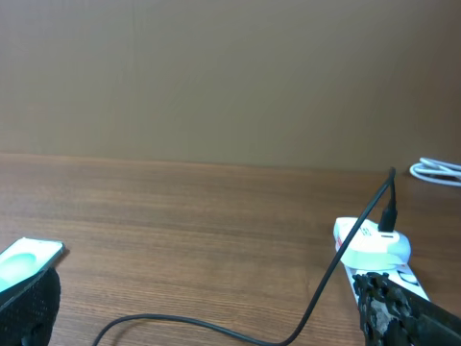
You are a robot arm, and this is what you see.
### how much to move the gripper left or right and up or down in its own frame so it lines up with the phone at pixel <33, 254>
Left by 216 mm, then down by 175 mm

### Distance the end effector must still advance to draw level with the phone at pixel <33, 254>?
Roughly 227 mm

